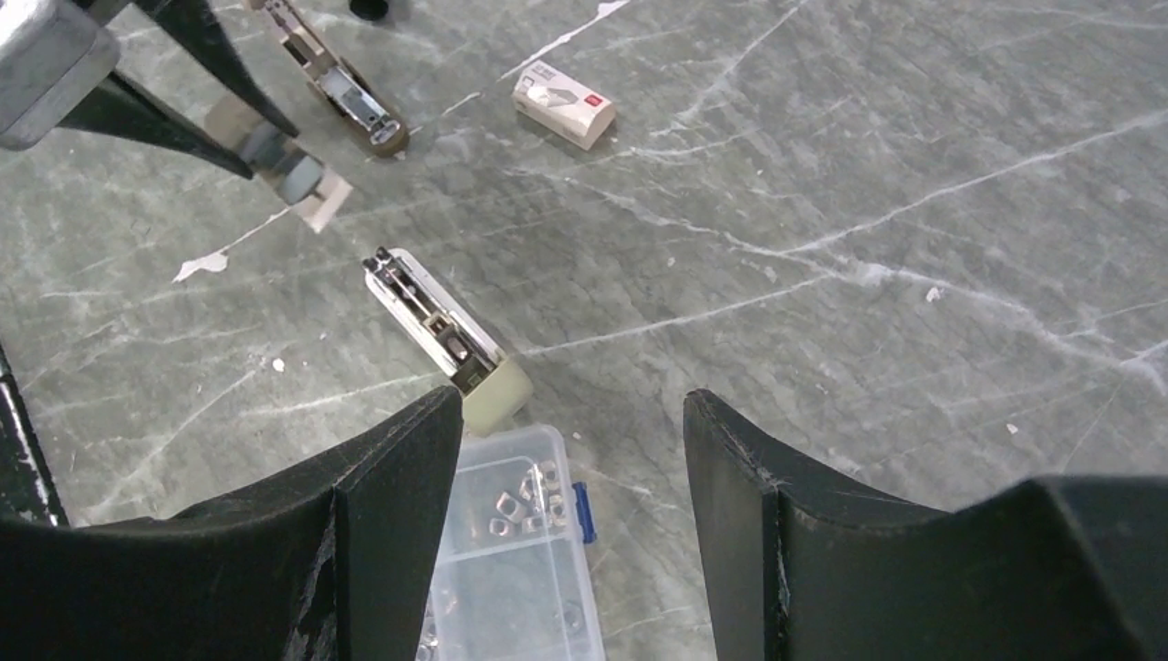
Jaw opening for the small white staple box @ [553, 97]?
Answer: Edge to edge, the small white staple box @ [553, 97] spans 3.0 centimeters.
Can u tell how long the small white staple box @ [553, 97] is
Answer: The estimated length of the small white staple box @ [553, 97] is 5.8 centimeters.
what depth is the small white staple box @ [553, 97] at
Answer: Looking through the camera, the small white staple box @ [553, 97] is about 34.3 centimeters away.
